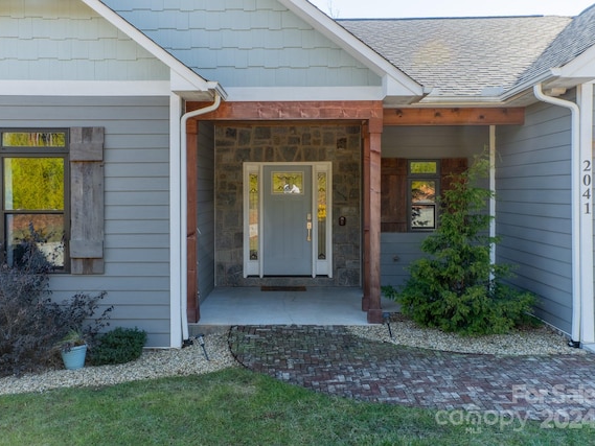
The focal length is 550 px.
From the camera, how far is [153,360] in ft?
17.7

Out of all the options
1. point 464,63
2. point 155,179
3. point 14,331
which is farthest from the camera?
point 464,63

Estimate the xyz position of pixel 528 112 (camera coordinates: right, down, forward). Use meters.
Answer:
(2.81, -1.35, 6.72)

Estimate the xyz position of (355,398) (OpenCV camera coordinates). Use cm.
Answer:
(45, 138, 430)

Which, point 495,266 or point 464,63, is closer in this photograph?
point 495,266

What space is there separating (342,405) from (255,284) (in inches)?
191

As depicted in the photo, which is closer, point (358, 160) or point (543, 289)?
point (543, 289)

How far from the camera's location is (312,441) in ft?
11.7

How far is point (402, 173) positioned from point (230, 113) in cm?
324

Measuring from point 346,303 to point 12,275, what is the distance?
4.24 m

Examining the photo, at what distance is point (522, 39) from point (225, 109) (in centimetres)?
513

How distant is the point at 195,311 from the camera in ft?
20.8

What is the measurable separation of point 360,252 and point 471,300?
118 inches

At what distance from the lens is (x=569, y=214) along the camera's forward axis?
5.86 m

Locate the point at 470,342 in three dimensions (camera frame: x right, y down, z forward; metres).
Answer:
(1.85, 1.28, 5.91)

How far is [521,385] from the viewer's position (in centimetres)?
460

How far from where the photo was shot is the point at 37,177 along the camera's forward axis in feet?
18.8

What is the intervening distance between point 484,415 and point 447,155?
5039 millimetres

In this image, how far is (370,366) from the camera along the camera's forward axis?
5079 mm

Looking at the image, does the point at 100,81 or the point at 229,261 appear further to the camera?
the point at 229,261

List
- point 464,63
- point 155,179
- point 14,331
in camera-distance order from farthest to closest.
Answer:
point 464,63 > point 155,179 > point 14,331

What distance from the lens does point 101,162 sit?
18.7ft

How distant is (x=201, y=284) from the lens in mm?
7371
